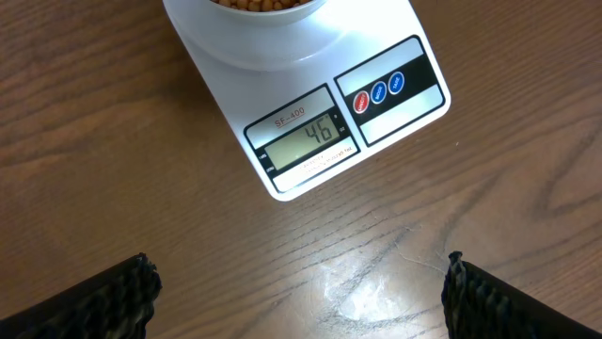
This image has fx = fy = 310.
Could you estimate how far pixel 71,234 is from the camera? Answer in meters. I'd say 0.234 m.
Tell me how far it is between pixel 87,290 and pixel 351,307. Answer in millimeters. About 215 mm, straight-line.
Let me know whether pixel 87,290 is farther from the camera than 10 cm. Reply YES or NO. NO.
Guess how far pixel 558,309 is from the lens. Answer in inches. 10.0 in or so.
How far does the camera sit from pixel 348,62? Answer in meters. Looks like 0.212 m.
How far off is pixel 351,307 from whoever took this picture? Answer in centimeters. Pixel 351,307 sits about 24.7 cm away.
